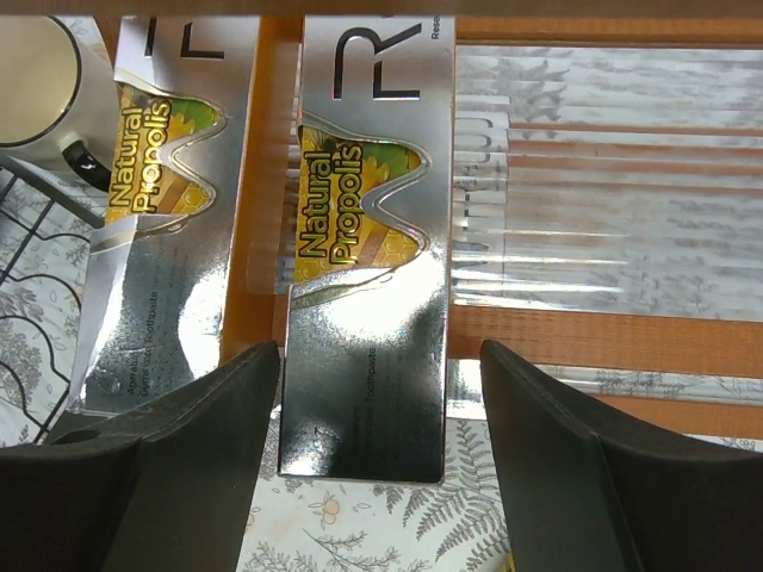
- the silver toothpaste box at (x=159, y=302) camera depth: 0.137 metres
